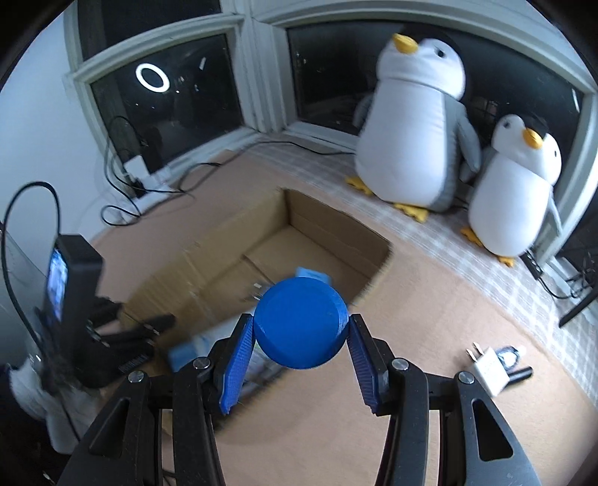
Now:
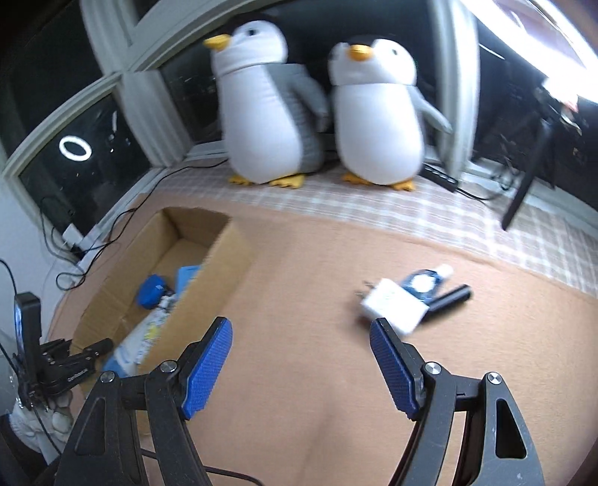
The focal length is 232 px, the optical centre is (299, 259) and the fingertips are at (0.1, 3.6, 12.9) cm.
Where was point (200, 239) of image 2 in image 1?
[319, 239]
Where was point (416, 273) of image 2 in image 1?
[505, 347]
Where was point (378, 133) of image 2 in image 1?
[514, 213]
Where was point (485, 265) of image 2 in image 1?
[542, 354]
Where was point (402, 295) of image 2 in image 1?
[498, 365]
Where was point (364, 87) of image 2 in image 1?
[521, 169]
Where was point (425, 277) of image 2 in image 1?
[511, 354]
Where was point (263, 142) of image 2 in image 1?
[411, 165]
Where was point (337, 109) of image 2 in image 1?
[487, 170]
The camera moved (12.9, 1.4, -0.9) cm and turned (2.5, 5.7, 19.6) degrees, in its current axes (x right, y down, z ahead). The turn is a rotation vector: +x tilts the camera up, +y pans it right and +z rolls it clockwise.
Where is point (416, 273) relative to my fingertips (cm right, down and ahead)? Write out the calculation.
Same point in image 1: (505, 347)
Lens distortion: too large to triangulate
Depth by eye ≈ 19.8 cm
Right of the camera ≈ 10.9 cm
Down from the camera ≈ 1.2 cm
From the fingertips = (right, down, depth) - fingertips = (10.9, 1.2, 19.8) - (0.1, 3.6, 12.9) = (10.8, -2.4, 6.9) cm
Between the fingers? no
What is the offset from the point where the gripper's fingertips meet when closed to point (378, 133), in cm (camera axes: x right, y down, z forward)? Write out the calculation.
Same point in image 1: (514, 213)
Lens distortion: too large to triangulate
Depth by eye ≈ 23.4 cm
Right of the camera ≈ 9.3 cm
Down from the camera ≈ -15.0 cm
From the fingertips = (right, down, depth) - fingertips = (9.3, -15.0, 23.4) - (0.1, 3.6, 12.9) = (9.2, -18.6, 10.5) cm
Between the fingers? no
